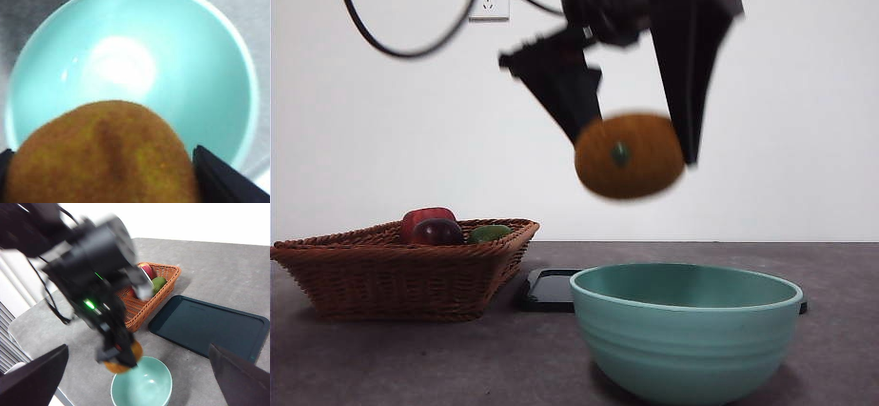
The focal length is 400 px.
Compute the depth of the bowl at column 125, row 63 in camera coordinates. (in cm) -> 23.8
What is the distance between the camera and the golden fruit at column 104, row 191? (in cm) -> 9.4
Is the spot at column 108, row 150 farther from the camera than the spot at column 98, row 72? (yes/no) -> No.
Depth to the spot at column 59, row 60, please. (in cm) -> 21.9
